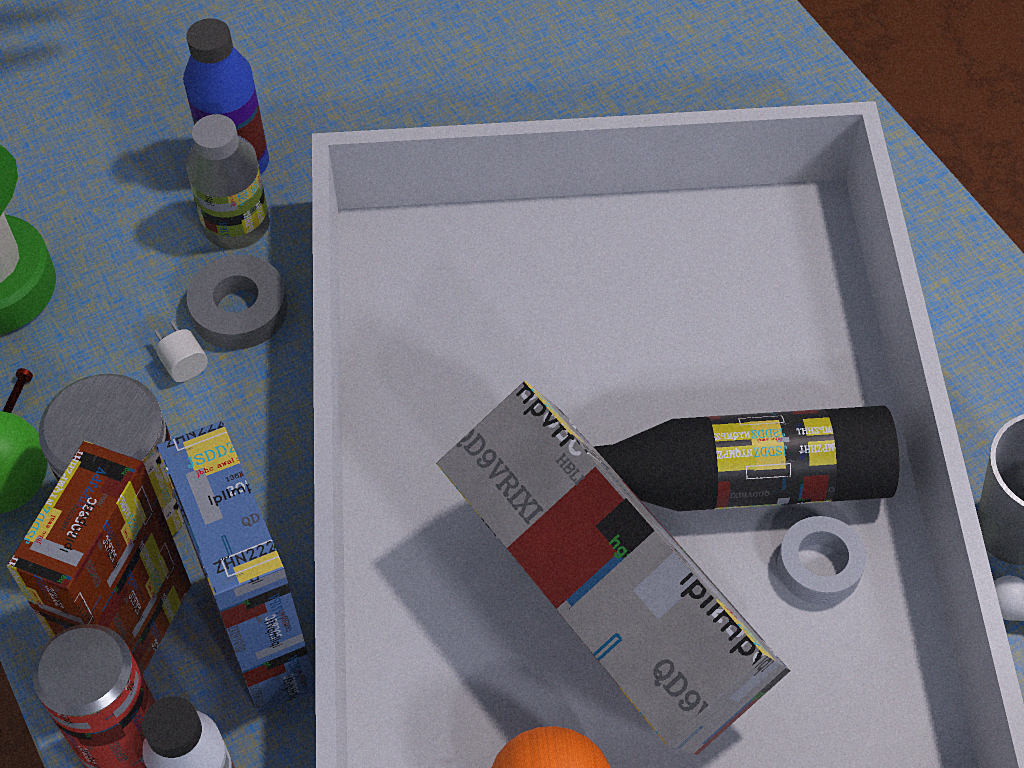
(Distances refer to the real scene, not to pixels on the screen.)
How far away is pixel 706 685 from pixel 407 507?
0.877 feet

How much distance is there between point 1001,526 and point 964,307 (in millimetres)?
203

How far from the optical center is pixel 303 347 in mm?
1165

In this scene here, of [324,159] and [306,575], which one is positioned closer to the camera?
[306,575]

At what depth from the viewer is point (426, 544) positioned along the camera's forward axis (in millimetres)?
1079

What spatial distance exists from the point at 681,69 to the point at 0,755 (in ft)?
3.97

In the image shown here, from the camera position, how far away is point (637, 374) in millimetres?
1147

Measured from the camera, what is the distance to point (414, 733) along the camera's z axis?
39.78 inches

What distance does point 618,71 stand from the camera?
130.1cm

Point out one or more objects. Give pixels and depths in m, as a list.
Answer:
- box [103, 554]: 0.920 m

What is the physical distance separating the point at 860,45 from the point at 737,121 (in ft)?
4.88

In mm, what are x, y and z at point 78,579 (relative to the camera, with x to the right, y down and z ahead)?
(-234, 106, 899)

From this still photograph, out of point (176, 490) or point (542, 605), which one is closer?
point (176, 490)

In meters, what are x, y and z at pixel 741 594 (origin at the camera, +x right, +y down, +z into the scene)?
(0.146, 0.134, 1.058)

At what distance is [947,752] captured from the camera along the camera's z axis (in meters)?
1.00

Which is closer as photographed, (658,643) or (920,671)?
(658,643)

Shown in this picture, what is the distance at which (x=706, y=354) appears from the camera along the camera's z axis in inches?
45.50

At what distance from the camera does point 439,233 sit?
3.982 feet
